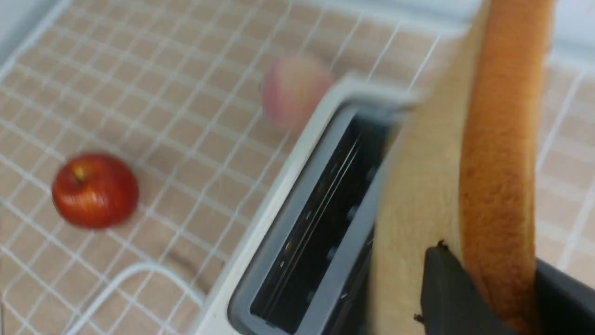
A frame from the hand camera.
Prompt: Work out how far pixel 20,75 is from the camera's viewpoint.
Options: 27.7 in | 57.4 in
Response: 27.7 in

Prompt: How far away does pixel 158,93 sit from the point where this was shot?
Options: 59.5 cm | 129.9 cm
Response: 59.5 cm

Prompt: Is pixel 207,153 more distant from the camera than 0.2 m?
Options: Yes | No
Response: Yes

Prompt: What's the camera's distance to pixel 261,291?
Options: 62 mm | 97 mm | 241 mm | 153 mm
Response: 241 mm

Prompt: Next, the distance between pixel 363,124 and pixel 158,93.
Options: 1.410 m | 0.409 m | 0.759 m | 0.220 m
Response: 0.409 m

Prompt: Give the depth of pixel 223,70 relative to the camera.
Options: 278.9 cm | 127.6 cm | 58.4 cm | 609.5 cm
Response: 58.4 cm

